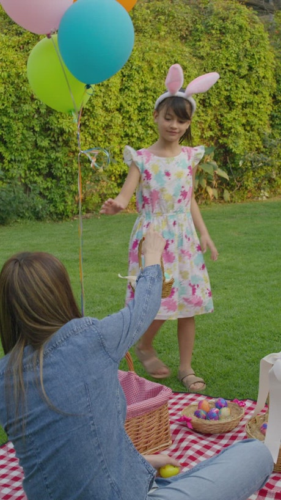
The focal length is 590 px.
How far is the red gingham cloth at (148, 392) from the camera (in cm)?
261.5
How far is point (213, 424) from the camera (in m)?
2.566
